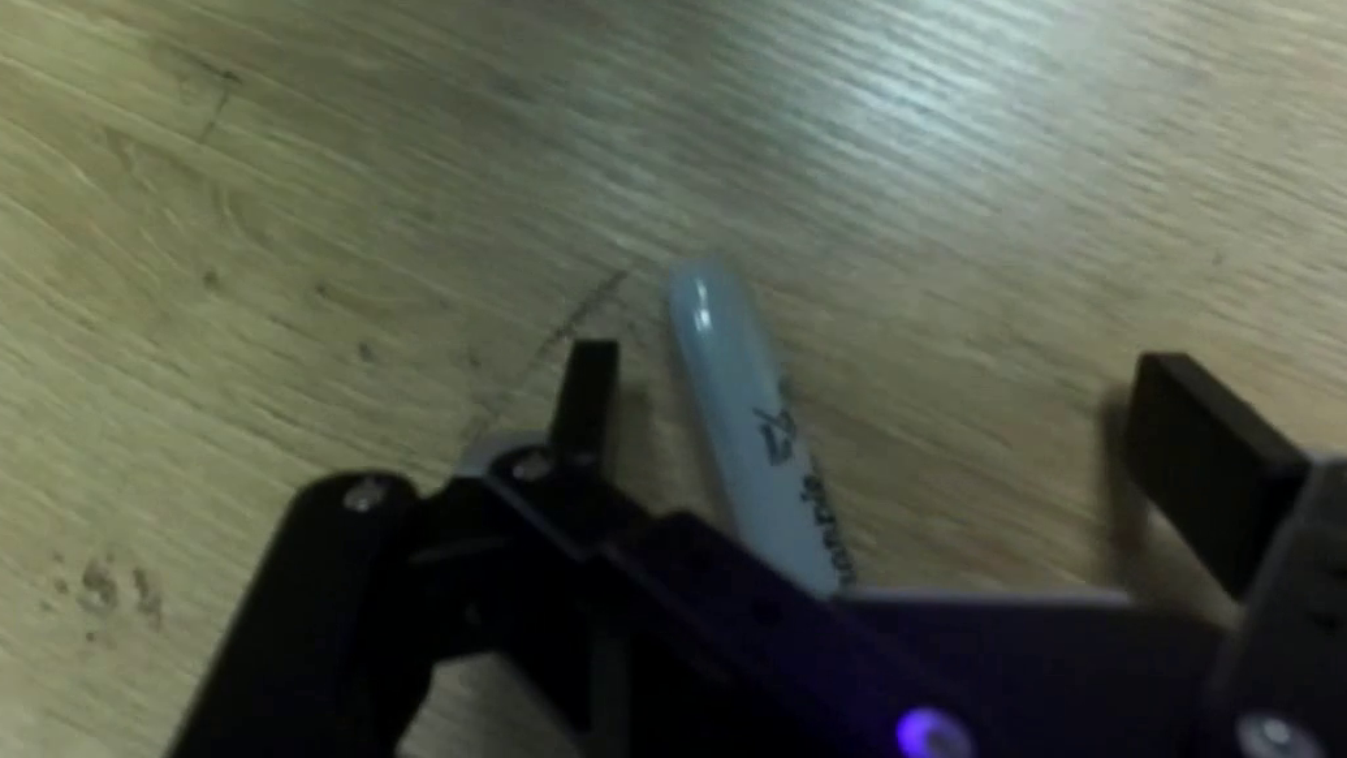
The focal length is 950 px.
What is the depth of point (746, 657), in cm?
7.9
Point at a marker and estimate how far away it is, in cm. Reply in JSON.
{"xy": [755, 425], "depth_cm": 15.5}
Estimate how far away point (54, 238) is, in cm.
19.0
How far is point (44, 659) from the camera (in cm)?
18.1
